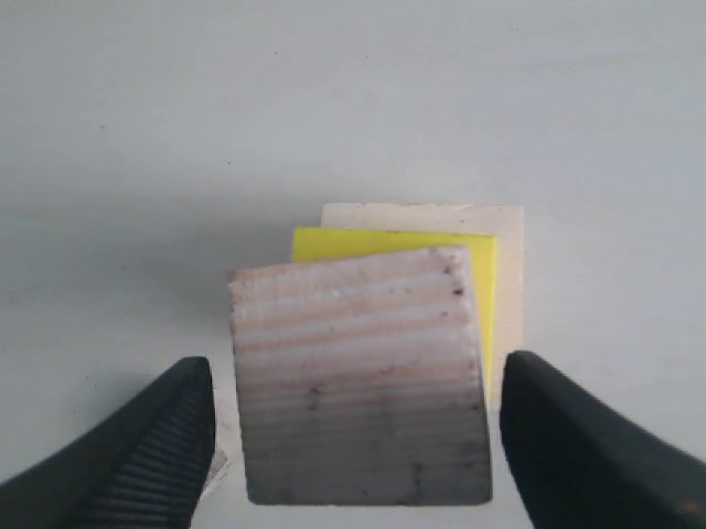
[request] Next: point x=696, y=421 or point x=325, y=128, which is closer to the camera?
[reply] Point x=696, y=421.
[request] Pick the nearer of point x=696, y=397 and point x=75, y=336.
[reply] Point x=696, y=397.
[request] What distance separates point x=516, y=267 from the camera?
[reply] 209 mm.
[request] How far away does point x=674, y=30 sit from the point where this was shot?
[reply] 272 mm.
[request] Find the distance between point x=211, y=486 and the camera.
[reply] 308 mm.
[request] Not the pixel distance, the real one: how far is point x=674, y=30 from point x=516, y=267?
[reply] 163 mm.
